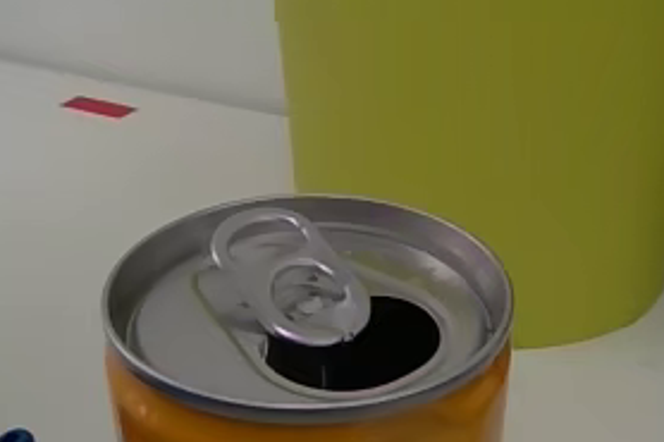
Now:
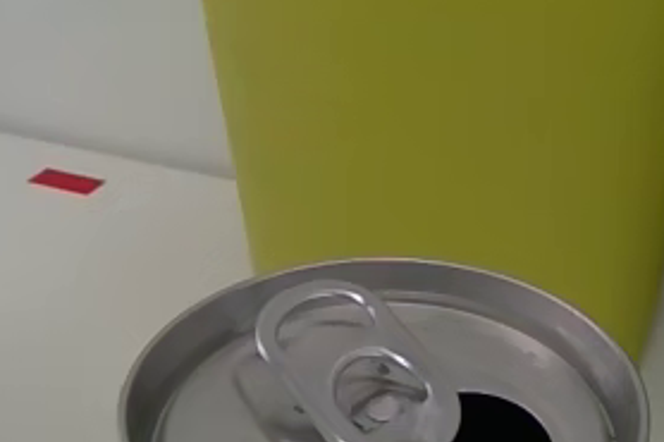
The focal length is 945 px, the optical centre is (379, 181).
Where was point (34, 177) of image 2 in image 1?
[64, 103]
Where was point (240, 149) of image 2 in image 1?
[289, 9]
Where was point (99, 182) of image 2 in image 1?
[130, 110]
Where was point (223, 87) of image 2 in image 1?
out of view
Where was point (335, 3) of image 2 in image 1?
out of view
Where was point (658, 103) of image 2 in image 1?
out of view
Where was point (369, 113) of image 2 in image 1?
out of view
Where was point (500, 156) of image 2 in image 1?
out of view
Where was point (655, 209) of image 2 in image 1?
out of view
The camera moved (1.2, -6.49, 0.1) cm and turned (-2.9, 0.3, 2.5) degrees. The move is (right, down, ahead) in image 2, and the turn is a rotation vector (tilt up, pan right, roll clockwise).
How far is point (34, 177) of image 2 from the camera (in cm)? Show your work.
Same point in image 1: (64, 103)
Lens distortion: small
With the camera's turn undone = (64, 103) rotated by (2.9, -0.3, -2.5) degrees = (53, 68)
Parallax in y = 68 − 177 = -109 px
Pixels from centre = 68 − 181 = -113 px
Depth = (focal length × move down − pixels from centre × move ahead) / parallax = (945 × (-6.49) − (-113) × 0.1) / (-109) = (-6133.05 − (-11.3)) / (-109) = -6121.75 / (-109) = 56.2 cm
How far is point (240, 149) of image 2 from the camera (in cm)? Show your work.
Same point in image 1: (289, 9)
Lens distortion: small
With the camera's turn undone = (289, 9) rotated by (2.9, -0.3, -2.5) degrees = (274, -37)
Parallax in y = -37 − 149 = -186 px
Pixels from centre = -37 − 181 = -218 px
Depth = (focal length × move down − pixels from centre × move ahead) / parallax = (945 × (-6.49) − (-218) × 0.1) / (-186) = (-6133.05 − (-21.8)) / (-186) = -6111.25 / (-186) = 32.9 cm
